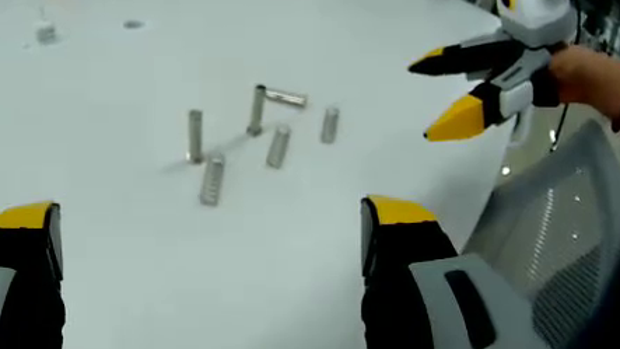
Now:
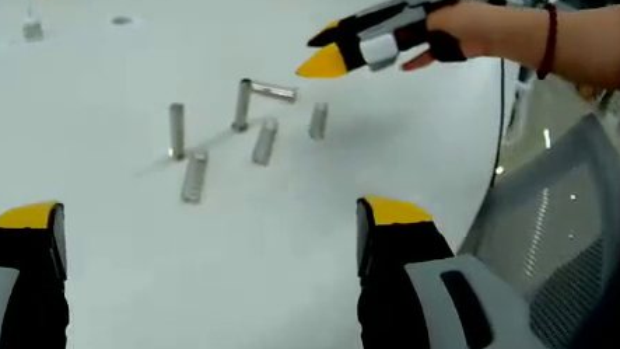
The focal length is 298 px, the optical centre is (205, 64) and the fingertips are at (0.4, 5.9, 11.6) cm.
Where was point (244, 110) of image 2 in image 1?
[258, 114]
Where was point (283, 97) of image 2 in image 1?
[294, 103]
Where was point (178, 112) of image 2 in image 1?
[196, 118]
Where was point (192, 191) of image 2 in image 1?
[209, 193]
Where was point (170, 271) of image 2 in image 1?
[187, 270]
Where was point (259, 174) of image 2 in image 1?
[272, 176]
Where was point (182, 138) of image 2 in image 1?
[200, 142]
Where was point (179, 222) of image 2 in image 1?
[195, 224]
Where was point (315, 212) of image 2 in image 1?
[325, 213]
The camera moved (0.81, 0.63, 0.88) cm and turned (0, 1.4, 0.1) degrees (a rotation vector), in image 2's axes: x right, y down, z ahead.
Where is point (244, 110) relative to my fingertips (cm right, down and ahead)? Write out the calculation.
Same point in image 1: (258, 114)
Lens distortion: small
Corrected for the turn = (258, 114) rotated by (0, -1.4, -0.1) degrees = (251, 114)
Disparity in x = 251 − 244 = 7 px, too small to triangulate
Estimated depth ≈ 29.1 cm
Right of the camera = (x − centre x) × depth / focal length = (244 − 205) × 29.1 / 298 = 3.8 cm
Down from the camera = (y − centre y) × depth / focal length = (110 − 64) × 29.1 / 298 = 4.5 cm
From the fingertips = (right, down, depth) − fingertips = (3.8, 4.5, 29.1) − (0.4, 5.9, 11.6) = (3.4, -1.4, 17.5) cm
Between the fingers? no
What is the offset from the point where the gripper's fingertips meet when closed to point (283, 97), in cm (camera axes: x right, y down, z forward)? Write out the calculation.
Same point in image 1: (294, 103)
Lens distortion: small
Corrected for the turn = (294, 103) rotated by (0, -1.4, -0.1) degrees = (286, 103)
Disparity in y = 103 − 97 = 6 px, too small to triangulate
Estimated depth ≈ 36.0 cm
Right of the camera ≈ 9.7 cm
Down from the camera ≈ 4.0 cm
From the fingertips = (right, down, depth) − fingertips = (9.7, 4.0, 36.0) − (0.4, 5.9, 11.6) = (9.3, -1.9, 24.4) cm
Between the fingers? no
